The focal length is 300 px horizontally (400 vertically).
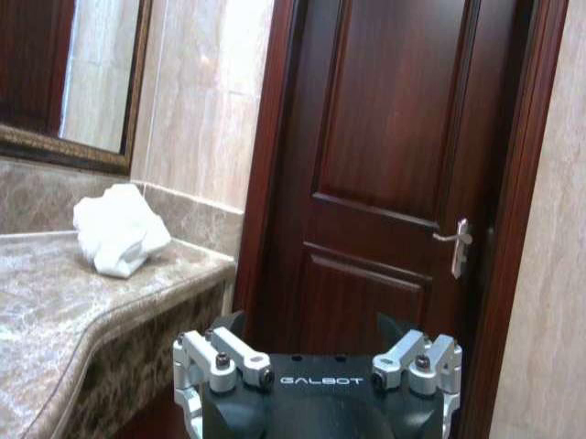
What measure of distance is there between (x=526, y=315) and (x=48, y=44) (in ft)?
5.583

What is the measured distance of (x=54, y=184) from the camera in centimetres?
71.2

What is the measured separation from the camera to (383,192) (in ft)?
3.313

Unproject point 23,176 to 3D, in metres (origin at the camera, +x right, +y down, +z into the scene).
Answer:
(-0.593, -0.074, 0.644)

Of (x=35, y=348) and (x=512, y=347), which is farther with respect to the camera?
(x=512, y=347)

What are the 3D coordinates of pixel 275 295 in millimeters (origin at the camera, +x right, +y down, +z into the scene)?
(-79, 194, 1057)

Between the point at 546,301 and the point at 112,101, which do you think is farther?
the point at 112,101

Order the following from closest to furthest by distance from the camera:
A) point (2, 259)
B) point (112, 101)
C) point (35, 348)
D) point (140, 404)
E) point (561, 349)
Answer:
point (35, 348)
point (2, 259)
point (140, 404)
point (561, 349)
point (112, 101)

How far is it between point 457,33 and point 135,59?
1021 millimetres

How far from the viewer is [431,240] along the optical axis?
98.2 centimetres

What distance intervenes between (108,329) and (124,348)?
118 mm

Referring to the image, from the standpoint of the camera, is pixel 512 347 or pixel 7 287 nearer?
pixel 7 287

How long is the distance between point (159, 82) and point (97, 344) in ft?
2.647

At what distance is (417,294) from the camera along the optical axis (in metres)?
0.988

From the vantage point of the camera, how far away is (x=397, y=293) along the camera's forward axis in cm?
99.8

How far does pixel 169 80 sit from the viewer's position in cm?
102.6

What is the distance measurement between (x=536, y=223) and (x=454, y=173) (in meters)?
0.242

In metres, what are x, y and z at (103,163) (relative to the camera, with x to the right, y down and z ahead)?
(-0.542, -0.124, 0.830)

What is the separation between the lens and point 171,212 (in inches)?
39.19

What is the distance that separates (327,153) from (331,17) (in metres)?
0.350

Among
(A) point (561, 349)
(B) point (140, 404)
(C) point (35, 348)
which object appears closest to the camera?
(C) point (35, 348)

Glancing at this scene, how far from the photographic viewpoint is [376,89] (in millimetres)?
1013

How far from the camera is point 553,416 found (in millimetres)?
846
